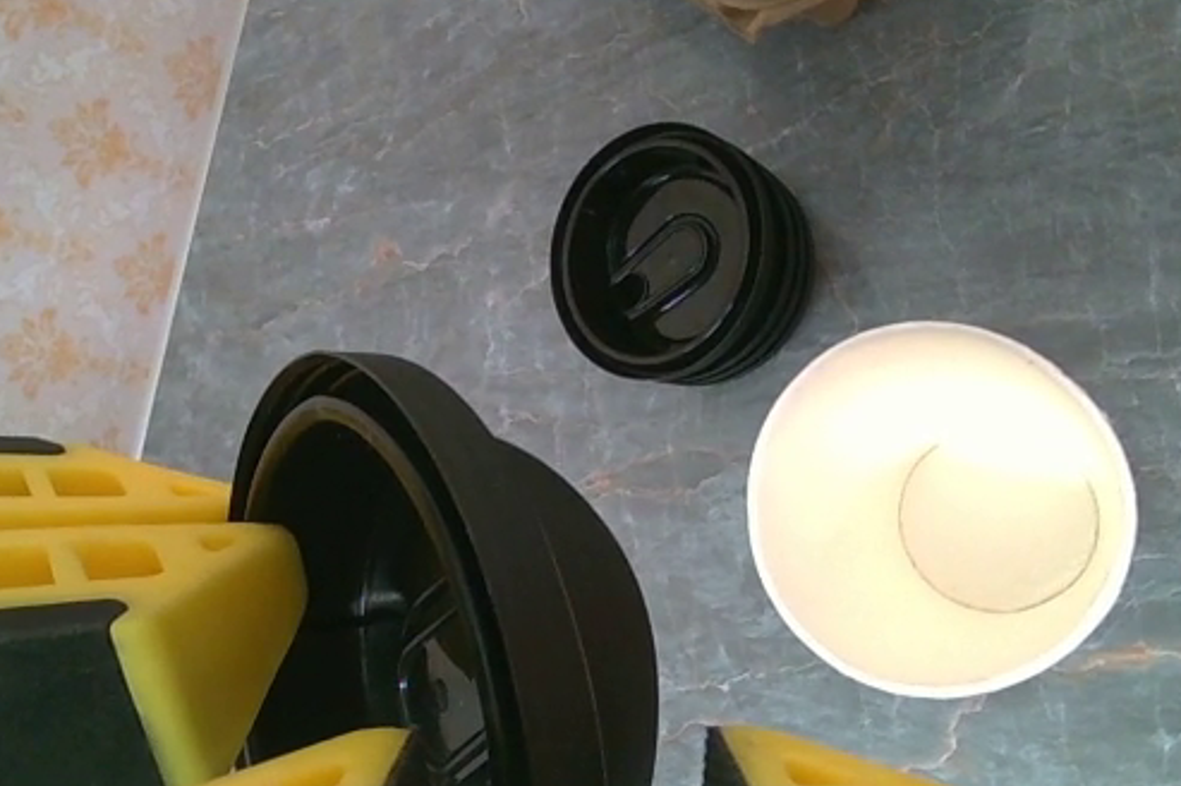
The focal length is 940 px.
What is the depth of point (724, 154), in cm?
31.3
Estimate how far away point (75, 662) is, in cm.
10.4
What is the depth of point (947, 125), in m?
0.34
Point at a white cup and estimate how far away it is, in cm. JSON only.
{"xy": [942, 506], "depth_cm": 31.6}
